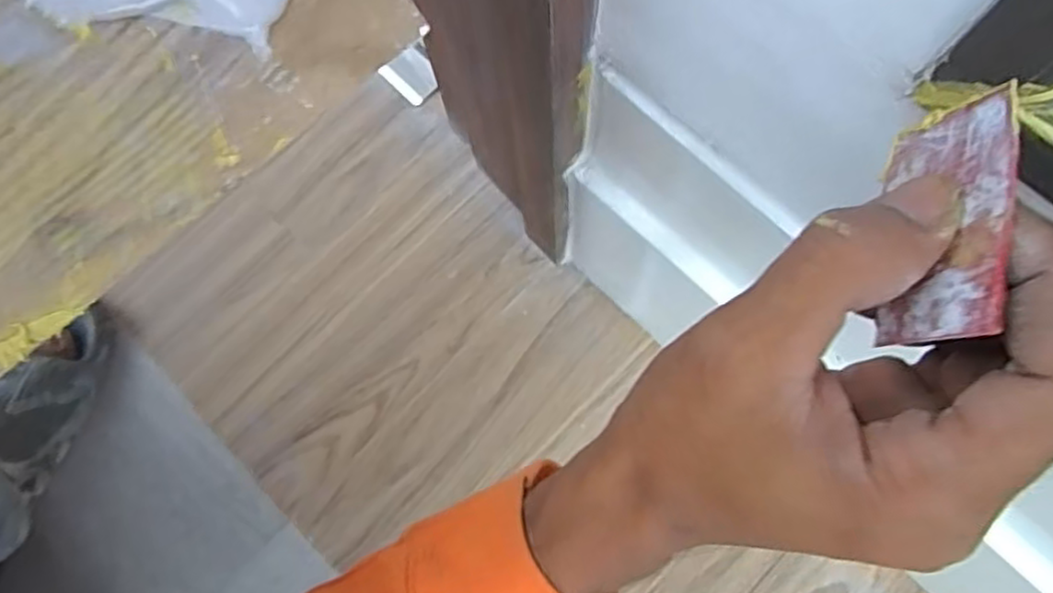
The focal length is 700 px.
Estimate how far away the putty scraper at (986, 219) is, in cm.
16.7
